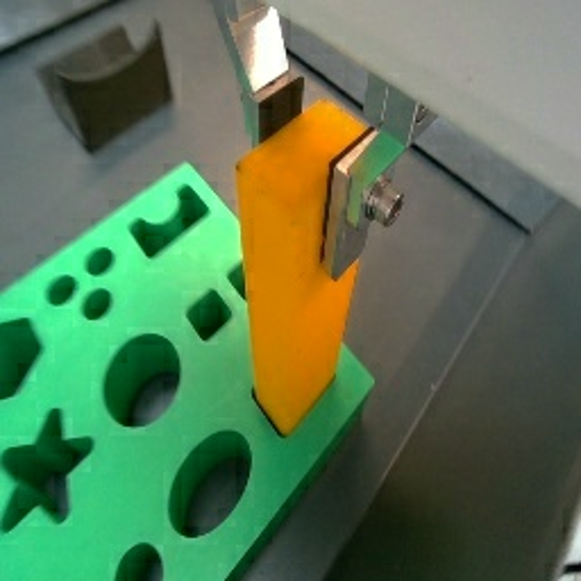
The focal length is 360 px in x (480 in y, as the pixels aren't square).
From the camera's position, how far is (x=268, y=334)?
0.175 metres

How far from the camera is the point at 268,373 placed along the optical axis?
0.197 meters

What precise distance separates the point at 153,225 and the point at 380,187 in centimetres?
24.2

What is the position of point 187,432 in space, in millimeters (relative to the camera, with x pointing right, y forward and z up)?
(-62, 229, -68)

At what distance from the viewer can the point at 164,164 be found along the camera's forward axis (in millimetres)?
410

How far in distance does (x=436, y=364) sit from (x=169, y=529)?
232 mm

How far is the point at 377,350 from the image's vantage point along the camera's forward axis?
313 mm

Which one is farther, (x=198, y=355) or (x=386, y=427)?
(x=386, y=427)

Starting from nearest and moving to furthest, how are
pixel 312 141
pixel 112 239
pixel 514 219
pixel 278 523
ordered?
pixel 312 141
pixel 278 523
pixel 112 239
pixel 514 219

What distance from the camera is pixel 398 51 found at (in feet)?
0.235

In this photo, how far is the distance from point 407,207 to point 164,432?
11.78 inches

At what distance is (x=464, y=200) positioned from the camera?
0.395 m

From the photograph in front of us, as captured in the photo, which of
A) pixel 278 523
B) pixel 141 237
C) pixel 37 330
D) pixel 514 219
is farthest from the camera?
pixel 514 219

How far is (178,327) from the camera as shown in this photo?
0.262m

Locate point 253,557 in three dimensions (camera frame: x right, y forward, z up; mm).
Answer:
(-20, 230, -129)

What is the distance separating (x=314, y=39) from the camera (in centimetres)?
49.4

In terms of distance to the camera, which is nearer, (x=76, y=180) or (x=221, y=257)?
(x=221, y=257)

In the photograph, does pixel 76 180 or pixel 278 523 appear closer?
pixel 278 523

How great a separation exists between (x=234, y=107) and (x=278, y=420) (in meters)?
0.340

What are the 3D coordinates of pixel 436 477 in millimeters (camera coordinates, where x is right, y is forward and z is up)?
(92, 211, -83)

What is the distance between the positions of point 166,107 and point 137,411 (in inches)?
12.05

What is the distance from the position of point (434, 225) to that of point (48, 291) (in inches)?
14.28

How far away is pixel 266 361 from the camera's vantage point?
192 millimetres
